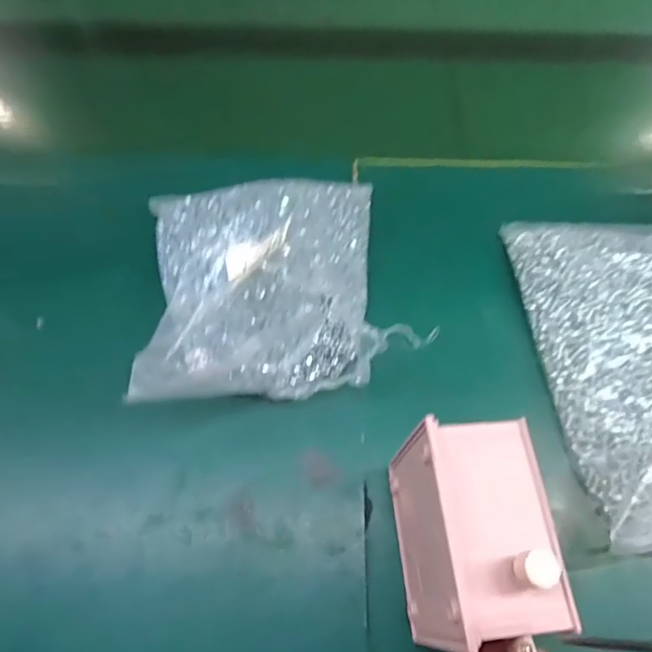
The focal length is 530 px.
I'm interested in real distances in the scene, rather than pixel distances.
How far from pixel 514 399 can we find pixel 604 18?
66.0 centimetres

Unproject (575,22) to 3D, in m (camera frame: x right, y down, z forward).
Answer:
(0.360, -0.438, 0.765)

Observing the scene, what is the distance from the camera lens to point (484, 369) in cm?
41.5

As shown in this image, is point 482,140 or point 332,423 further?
point 482,140

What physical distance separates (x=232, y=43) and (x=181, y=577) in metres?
0.60

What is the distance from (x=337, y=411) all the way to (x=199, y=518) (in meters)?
0.12

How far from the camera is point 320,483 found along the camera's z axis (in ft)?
1.20

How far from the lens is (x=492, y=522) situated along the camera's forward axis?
26.0 centimetres

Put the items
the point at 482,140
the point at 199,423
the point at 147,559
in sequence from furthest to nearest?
the point at 482,140, the point at 199,423, the point at 147,559

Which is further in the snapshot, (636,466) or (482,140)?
(482,140)

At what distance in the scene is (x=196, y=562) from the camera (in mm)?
346

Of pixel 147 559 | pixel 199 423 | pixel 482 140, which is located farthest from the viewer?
pixel 482 140

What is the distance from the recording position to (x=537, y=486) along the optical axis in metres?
0.27

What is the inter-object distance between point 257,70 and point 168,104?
116 millimetres

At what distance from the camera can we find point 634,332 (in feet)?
1.28

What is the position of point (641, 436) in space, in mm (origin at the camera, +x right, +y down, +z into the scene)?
(217, 76, 364)

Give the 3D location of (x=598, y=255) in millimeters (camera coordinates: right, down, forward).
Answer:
(223, -57, 434)

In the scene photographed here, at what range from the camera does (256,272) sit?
40.3 cm

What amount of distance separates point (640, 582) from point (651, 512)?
4.5cm

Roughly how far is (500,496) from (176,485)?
0.703ft

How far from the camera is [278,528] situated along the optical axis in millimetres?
353

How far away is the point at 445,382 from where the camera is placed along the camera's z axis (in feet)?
1.36
